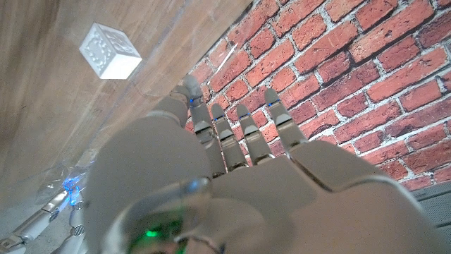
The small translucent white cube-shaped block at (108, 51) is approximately 7.0 cm in width.
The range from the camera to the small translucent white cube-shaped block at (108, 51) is 23.6 cm.
